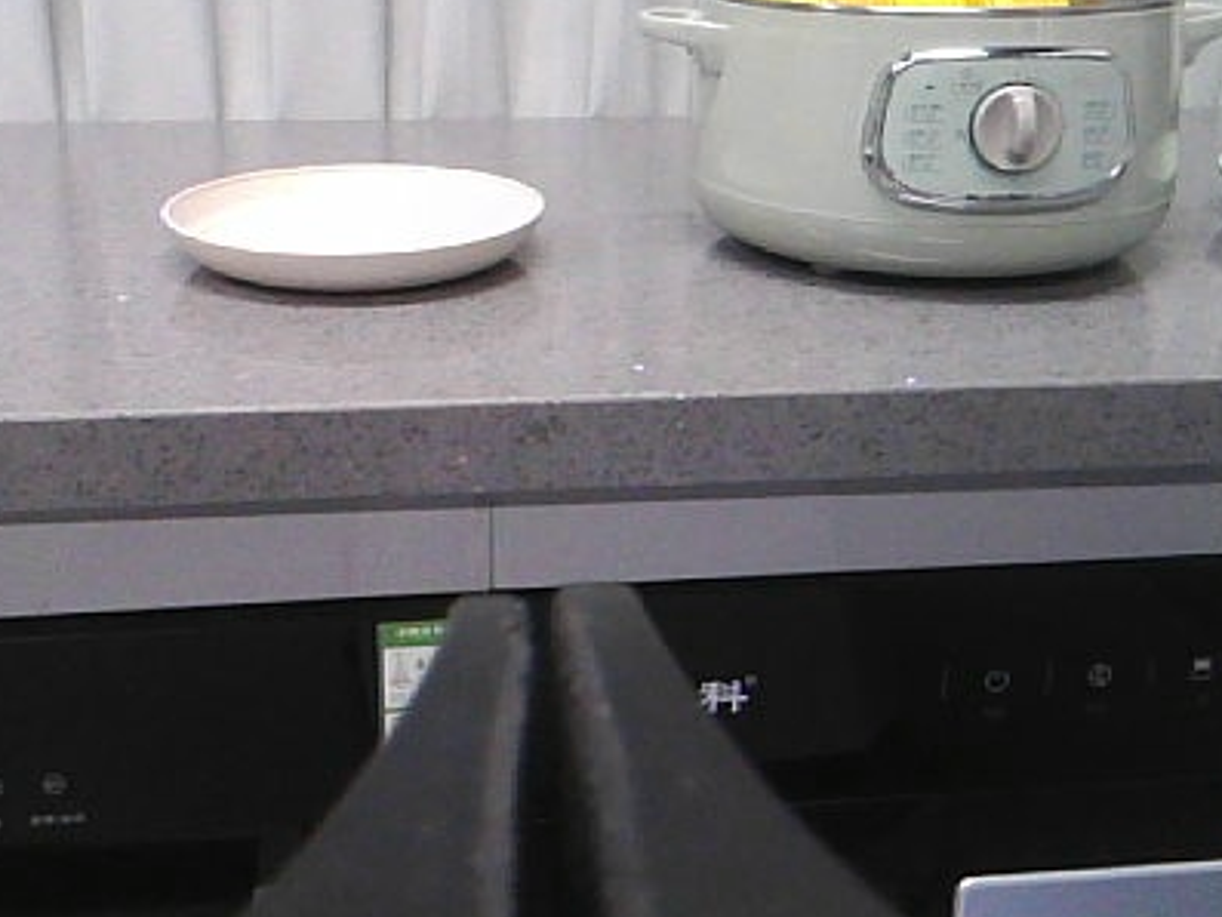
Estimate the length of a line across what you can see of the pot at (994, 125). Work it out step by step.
Physical size ≈ 22.2 cm
Edges: (701, 129), (1175, 124)
Size in pixels = √((1175 − 701)² + (129 − 124)²) = 474 px
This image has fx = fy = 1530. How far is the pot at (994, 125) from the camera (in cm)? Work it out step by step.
Distance from the camera = focal length × physical size / size in pixels = 1530 × 22.2 / 474 = 71.7 cm
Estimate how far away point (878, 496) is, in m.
0.628
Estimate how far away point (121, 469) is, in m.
0.584
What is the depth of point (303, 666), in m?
0.625
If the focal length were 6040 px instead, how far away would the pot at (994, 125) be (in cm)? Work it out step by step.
Distance from the camera = focal length × physical size / size in pixels = 6040 × 22.2 / 474 = 282.9 cm
